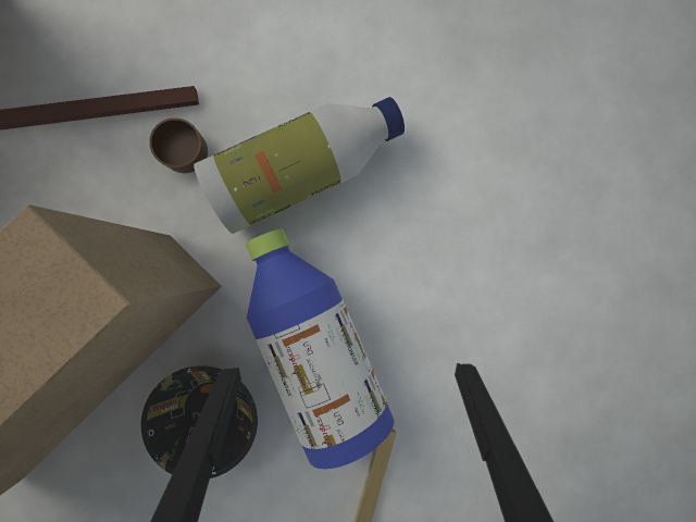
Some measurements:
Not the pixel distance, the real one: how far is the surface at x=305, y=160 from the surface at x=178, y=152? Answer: about 12 centimetres
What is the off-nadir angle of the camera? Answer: about 5°
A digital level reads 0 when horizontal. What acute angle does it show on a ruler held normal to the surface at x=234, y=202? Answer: about 59°
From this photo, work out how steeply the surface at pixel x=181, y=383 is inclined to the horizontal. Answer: about 60°
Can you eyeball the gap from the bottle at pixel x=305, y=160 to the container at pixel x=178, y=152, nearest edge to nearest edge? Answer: about 1 centimetre
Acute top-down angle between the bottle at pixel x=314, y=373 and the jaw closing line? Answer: about 68°
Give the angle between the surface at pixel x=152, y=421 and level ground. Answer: about 65°
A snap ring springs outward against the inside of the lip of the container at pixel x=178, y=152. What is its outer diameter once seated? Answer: about 4 centimetres
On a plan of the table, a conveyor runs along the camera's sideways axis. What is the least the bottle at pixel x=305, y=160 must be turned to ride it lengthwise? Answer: about 26°
